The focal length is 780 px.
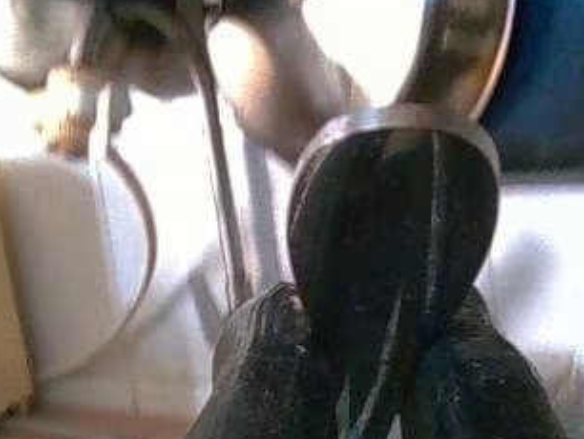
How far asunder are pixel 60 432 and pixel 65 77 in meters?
0.399

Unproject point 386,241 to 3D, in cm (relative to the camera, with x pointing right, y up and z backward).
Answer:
(1.0, -0.2, -8.1)

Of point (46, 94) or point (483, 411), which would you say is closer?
point (483, 411)

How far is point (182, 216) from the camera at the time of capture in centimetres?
71.3

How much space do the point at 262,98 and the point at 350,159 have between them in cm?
51.0

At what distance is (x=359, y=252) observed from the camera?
0.266 ft

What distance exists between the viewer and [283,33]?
550mm

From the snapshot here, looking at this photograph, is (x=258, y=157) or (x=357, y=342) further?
(x=258, y=157)

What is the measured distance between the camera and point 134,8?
1.801 ft

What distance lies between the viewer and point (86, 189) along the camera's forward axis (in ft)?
2.518

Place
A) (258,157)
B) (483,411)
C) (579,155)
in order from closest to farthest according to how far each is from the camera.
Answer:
(483,411)
(579,155)
(258,157)

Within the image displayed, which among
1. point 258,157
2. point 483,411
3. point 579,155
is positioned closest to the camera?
point 483,411

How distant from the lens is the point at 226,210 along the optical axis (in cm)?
65.0

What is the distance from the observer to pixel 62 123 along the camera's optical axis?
496 mm

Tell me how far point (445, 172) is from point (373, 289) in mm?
15

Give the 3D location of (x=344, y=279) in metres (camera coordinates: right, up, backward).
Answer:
(0.006, -0.006, -0.082)

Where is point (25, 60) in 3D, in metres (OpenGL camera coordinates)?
(-0.210, 0.125, -0.623)

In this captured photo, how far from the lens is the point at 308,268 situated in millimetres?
83

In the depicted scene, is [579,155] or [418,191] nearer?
[418,191]

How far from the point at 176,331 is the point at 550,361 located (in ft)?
1.172

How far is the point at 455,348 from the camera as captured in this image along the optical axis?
0.083m

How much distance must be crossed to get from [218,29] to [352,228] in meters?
0.535

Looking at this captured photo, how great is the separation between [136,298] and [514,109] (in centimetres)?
41.7
